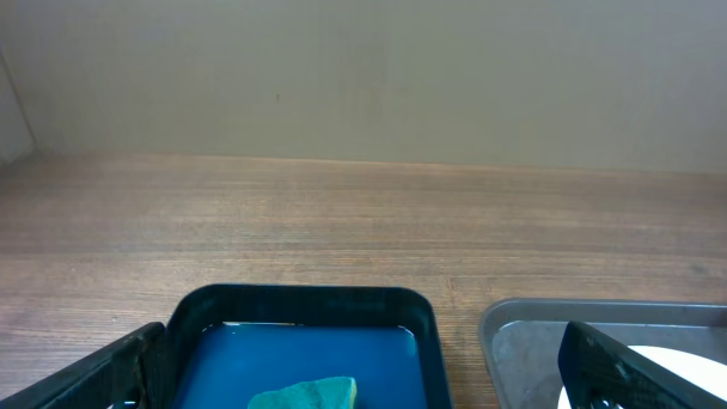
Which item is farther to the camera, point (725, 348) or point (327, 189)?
point (327, 189)

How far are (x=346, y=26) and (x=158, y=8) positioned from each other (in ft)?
0.819

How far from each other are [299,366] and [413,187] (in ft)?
1.055

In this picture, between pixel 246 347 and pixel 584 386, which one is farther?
pixel 246 347

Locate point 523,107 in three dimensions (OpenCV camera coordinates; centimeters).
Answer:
(23.6, -14.4, 56.9)

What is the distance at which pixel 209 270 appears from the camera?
14.85 inches

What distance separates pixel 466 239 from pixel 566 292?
113 millimetres

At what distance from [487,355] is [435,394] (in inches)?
2.49

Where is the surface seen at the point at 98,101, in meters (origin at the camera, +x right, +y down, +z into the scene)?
(-0.395, -0.155, 0.579)

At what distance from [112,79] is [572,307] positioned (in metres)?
0.650

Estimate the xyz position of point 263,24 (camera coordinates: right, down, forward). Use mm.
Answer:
(-134, -241, 521)

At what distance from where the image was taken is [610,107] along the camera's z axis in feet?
1.855

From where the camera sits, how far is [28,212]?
18.23 inches

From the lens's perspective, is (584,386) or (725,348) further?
(725,348)

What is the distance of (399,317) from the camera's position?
0.309m

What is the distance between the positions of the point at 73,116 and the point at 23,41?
0.360ft

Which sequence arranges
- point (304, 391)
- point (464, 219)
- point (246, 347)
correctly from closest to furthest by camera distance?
point (304, 391), point (246, 347), point (464, 219)

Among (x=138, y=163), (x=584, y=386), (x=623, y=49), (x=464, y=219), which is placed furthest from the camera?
(x=138, y=163)

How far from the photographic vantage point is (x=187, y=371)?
0.911 feet

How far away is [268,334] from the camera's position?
307mm

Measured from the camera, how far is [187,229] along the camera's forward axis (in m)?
0.439

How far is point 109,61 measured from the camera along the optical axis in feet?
1.803

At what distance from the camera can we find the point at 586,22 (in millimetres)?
508
